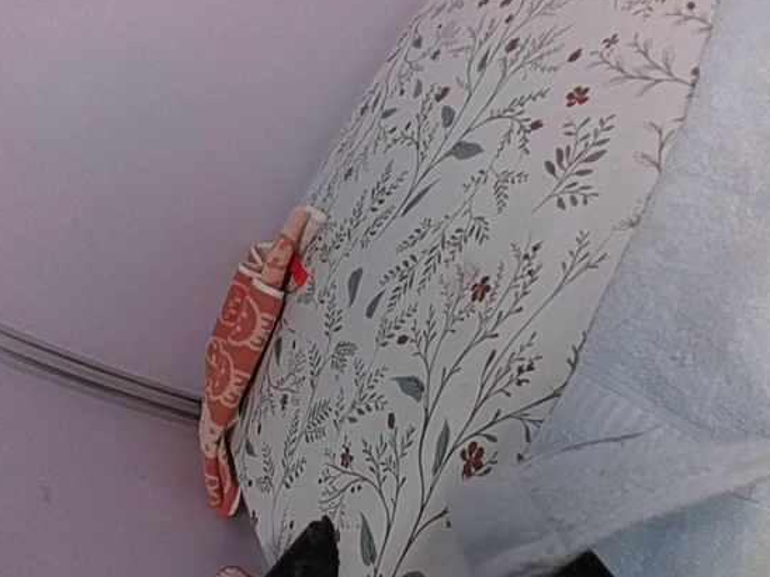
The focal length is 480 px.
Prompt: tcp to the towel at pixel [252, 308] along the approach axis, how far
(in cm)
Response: 31.5

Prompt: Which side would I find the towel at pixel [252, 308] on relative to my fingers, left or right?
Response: left

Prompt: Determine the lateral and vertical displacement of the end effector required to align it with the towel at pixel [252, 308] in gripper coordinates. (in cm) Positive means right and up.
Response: -17.2, -10.0

